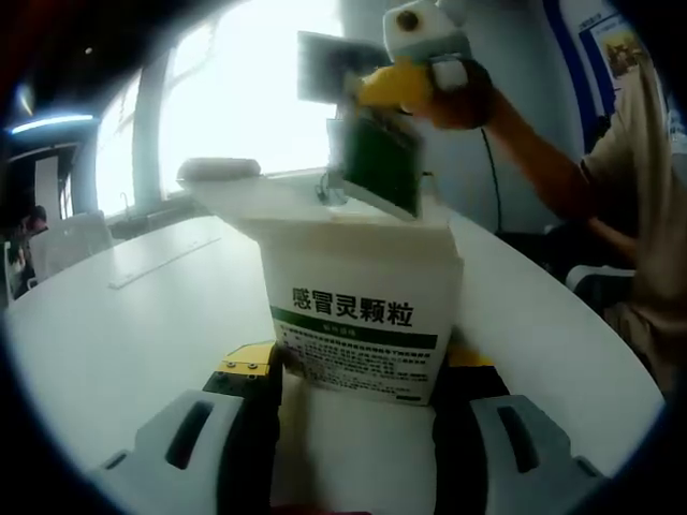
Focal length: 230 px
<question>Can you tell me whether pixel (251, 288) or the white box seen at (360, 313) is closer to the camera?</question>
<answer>the white box seen at (360, 313)</answer>
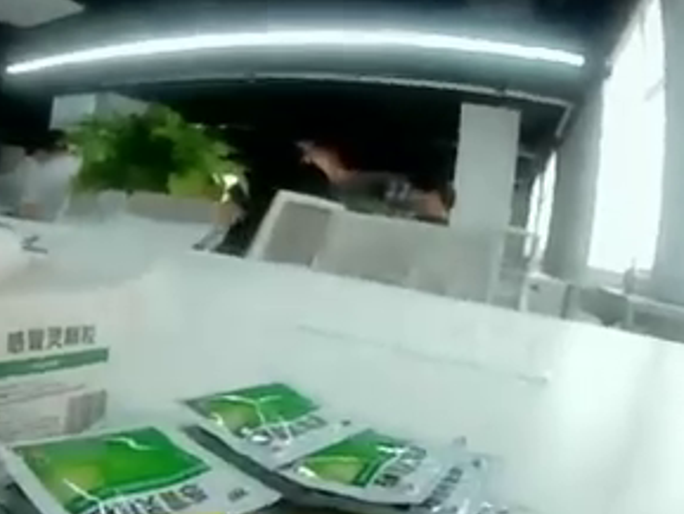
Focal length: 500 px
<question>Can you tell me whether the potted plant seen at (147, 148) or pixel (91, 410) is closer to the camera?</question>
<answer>pixel (91, 410)</answer>
